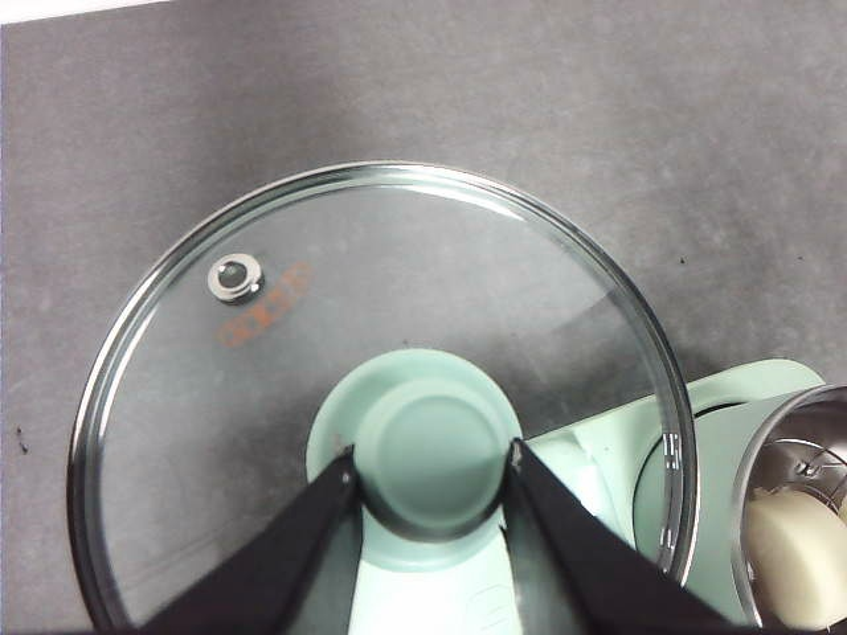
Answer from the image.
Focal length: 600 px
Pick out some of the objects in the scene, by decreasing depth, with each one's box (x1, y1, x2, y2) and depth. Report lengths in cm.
1. metal mixing bowl: [733, 386, 847, 626], 32.1 cm
2. pale yellow object: [745, 491, 847, 630], 28.9 cm

